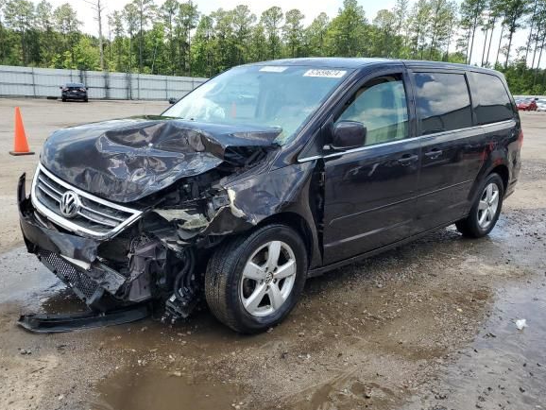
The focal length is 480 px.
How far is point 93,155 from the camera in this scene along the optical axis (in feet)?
10.3

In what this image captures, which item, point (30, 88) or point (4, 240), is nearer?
point (4, 240)

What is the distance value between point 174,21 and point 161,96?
33401 mm

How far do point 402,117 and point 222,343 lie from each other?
8.00ft

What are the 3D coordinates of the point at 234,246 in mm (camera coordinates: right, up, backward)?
(-240, -258, -3025)

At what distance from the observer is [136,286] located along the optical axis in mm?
2843

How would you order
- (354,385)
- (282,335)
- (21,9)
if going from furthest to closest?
(21,9), (282,335), (354,385)

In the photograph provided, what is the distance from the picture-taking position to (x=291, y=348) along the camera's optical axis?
3208 mm

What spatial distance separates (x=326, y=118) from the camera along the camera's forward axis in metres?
3.54

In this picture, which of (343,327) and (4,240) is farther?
(4,240)

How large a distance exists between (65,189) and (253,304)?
4.77 feet

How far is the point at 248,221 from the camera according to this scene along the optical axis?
295 centimetres

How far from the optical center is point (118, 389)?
272cm

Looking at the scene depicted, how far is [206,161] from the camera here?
299 centimetres

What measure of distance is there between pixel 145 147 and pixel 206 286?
0.98 metres

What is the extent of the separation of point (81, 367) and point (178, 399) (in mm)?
683

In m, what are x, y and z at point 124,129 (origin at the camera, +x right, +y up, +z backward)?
(-1.03, 0.52, -3.35)

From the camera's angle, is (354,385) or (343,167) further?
(343,167)

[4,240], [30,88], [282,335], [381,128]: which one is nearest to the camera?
[282,335]

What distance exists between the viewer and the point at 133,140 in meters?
3.26

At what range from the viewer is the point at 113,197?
9.49 feet

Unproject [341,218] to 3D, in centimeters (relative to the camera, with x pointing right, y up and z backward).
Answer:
(53, -11, -369)

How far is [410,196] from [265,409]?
2.43 m
